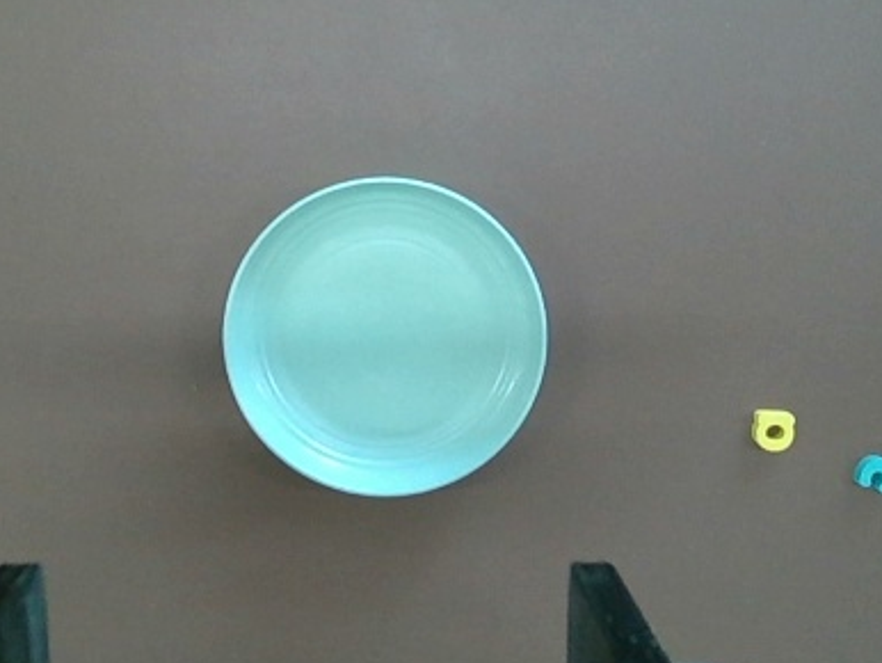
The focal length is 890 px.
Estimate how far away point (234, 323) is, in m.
0.54
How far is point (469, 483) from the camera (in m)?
0.57
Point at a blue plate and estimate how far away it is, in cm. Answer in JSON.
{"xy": [387, 316], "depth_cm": 56.1}
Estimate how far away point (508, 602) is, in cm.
58.1
